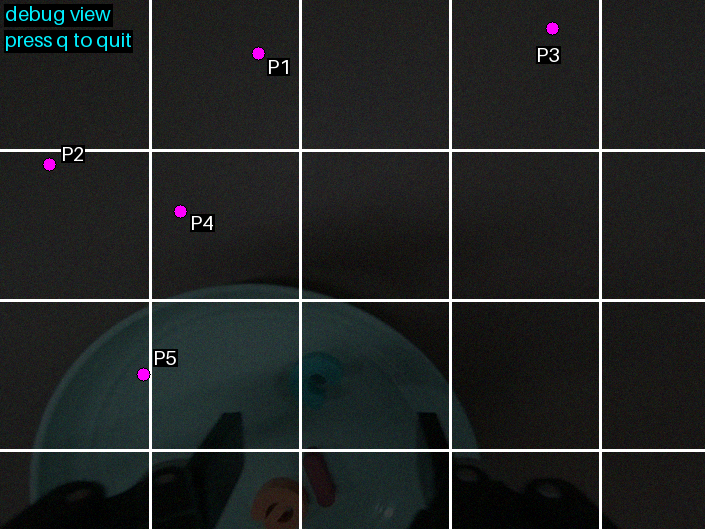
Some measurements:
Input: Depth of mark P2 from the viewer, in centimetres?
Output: 19.0 cm
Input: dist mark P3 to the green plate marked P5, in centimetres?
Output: 23.7 cm
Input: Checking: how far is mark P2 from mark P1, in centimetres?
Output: 10.6 cm
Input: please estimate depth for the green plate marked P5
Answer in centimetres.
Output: 19.4 cm
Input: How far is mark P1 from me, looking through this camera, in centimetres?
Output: 18.4 cm
